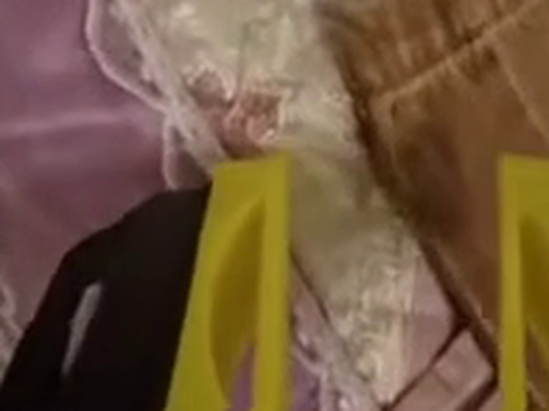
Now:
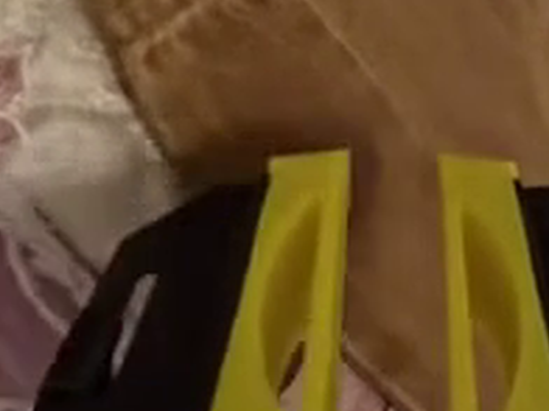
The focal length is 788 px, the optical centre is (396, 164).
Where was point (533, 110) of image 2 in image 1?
out of view
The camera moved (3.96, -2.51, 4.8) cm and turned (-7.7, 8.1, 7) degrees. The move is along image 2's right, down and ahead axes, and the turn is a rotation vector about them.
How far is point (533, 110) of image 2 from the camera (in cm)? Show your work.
In image 1: out of view, so can't triangulate
Depth by eye ≈ 53.9 cm
